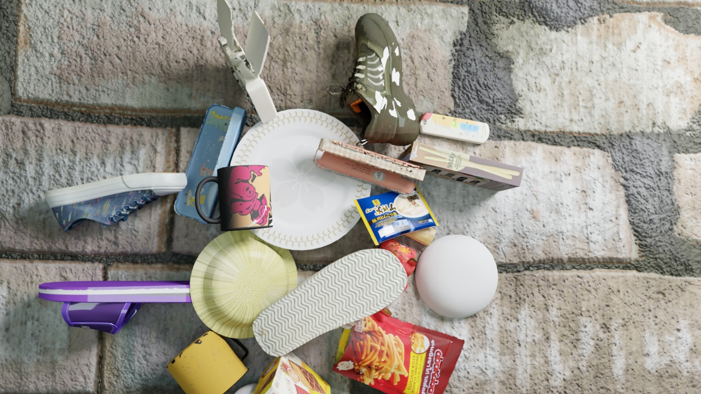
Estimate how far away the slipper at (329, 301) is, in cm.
81.8
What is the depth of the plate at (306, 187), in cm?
86.4
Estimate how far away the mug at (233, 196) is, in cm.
79.9
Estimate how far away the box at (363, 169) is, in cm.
83.7
